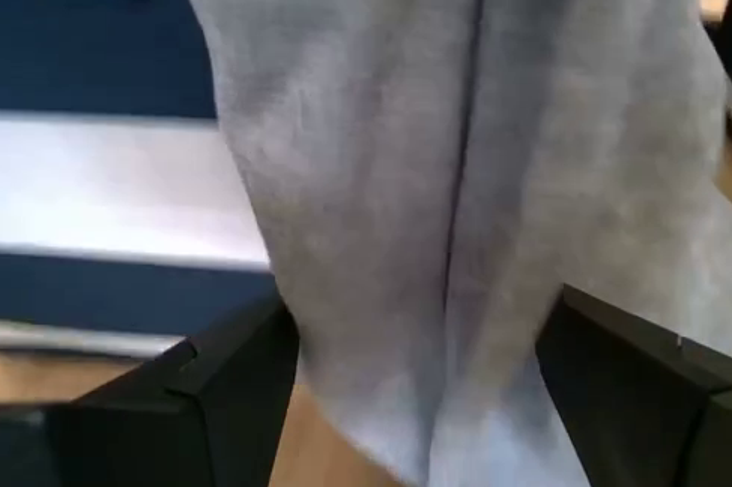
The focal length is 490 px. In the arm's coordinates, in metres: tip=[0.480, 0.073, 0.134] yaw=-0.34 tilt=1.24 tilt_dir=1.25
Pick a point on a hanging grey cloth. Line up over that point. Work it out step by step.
Hanging grey cloth: pixel (462, 178)
Where the gripper would land: (418, 307)
Gap right in the image ≈ 0.010 m
Gap up in the image ≈ 0.012 m
Image right, in the arm's axes = (cos(yaw), sin(yaw)) = (cos(-0.34), sin(-0.34)) = (0.943, -0.333)
Image up, in the arm's axes = (-sin(yaw), cos(yaw)) = (0.333, 0.943)
Move = gap right · image right + gap up · image up = 0.010 · (0.943, -0.333) + 0.012 · (0.333, 0.943) = (0.013, 0.008) m
Goal = tip + move = (0.480, 0.073) + (0.013, 0.008) = (0.493, 0.081) m
Length of the move = √(0.013² + 0.008²) = 0.015 m
Lined up before the move (within 0.02 m)? 0.015 < 0.02, so yes
